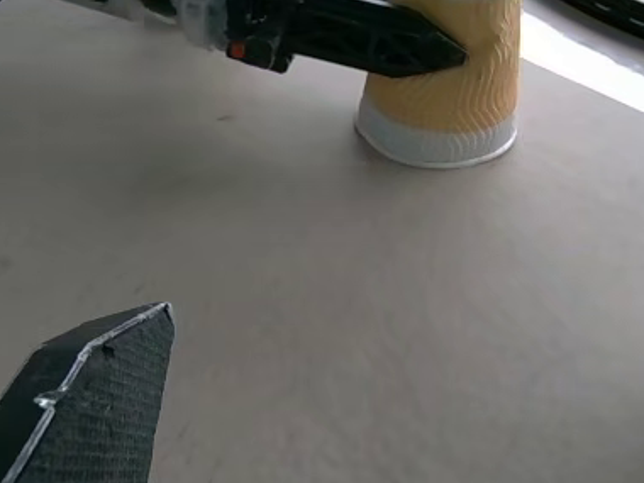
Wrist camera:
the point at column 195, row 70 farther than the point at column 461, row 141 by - 6.2 centimeters
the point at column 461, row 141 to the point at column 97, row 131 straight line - 16.5 centimeters
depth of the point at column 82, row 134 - 30.8 centimeters
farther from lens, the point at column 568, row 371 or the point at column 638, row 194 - the point at column 638, row 194
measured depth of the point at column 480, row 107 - 28.6 centimeters
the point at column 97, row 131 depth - 31.0 centimeters
